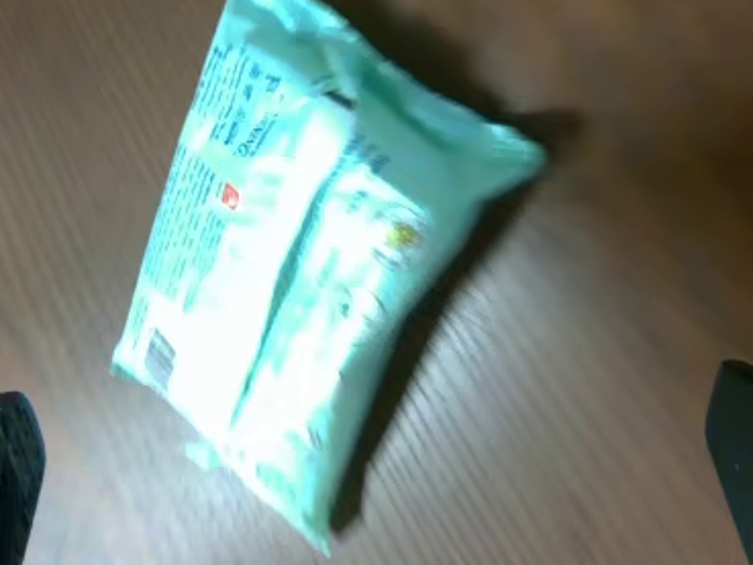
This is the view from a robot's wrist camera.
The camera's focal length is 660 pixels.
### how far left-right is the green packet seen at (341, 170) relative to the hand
0.3 centimetres to the left.

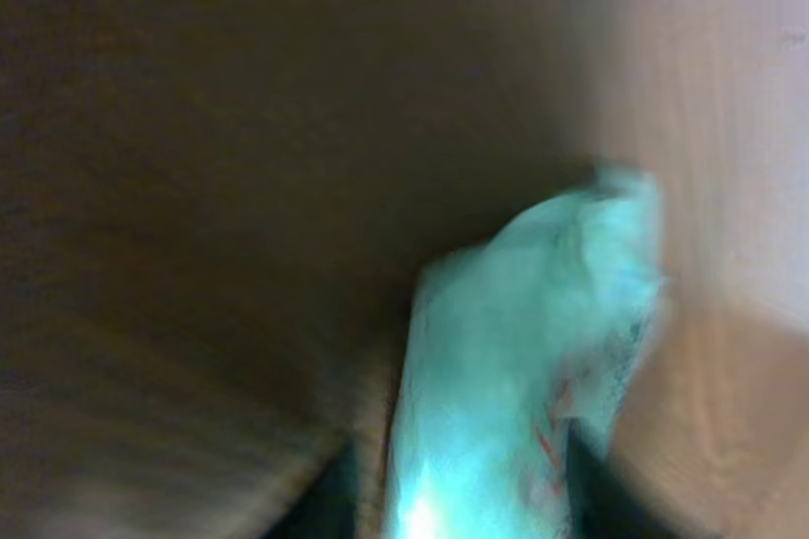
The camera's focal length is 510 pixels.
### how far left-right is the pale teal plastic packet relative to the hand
1.9 centimetres to the right.

